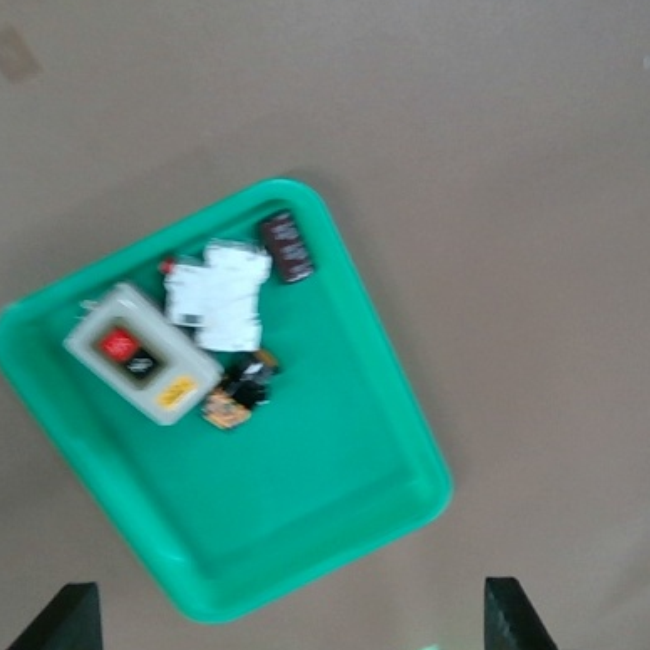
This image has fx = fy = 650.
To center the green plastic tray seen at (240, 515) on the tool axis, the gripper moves 7.6 cm to the left and 12.3 cm down.
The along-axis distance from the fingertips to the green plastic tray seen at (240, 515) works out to 40.4 cm.
